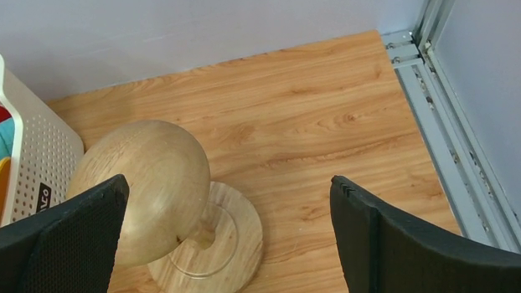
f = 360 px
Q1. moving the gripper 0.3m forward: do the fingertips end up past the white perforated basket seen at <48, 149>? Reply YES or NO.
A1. YES

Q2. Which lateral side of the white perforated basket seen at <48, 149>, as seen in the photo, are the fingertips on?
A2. right

